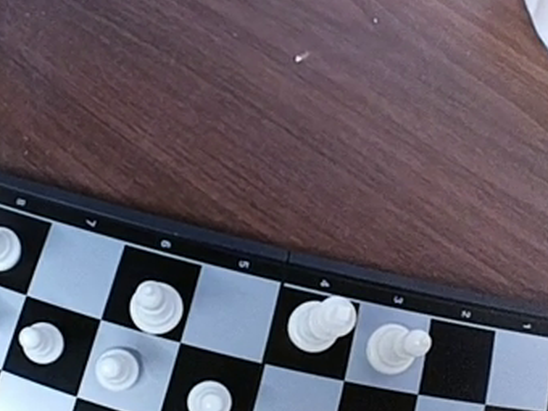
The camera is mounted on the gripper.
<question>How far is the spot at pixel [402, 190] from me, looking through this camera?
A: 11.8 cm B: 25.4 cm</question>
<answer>B</answer>
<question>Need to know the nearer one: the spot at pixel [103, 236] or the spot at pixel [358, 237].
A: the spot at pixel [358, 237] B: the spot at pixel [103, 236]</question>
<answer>B</answer>
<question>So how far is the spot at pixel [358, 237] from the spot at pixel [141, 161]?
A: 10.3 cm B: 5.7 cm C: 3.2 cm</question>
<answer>A</answer>
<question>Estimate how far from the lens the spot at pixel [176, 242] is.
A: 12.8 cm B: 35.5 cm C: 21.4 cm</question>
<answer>C</answer>
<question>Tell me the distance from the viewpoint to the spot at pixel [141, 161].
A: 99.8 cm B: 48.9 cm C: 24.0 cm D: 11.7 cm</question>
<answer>C</answer>
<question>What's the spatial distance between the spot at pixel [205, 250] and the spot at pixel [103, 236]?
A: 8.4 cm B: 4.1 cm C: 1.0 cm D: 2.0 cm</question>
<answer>B</answer>
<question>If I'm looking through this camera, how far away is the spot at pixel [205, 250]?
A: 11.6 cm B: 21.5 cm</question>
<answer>B</answer>
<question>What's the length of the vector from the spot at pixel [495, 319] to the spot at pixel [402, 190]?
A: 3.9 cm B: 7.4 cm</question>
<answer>B</answer>
